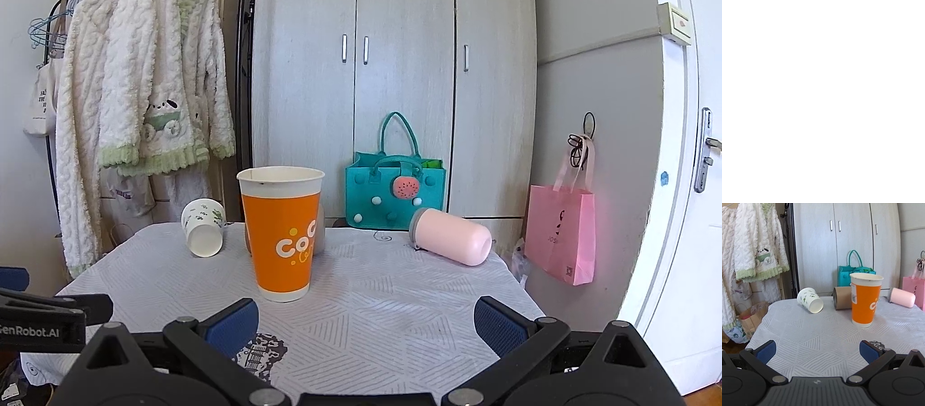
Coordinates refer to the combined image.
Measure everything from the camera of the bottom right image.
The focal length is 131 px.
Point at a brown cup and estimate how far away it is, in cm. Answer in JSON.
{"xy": [842, 298], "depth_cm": 40.2}
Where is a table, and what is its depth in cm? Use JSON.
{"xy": [823, 329], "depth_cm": 33.9}
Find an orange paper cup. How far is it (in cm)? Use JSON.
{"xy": [865, 301], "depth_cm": 29.7}
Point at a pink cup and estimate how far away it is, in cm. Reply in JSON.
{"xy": [902, 297], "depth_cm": 42.5}
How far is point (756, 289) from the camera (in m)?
1.238
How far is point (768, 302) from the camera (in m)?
1.102
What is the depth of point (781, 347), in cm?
28.2
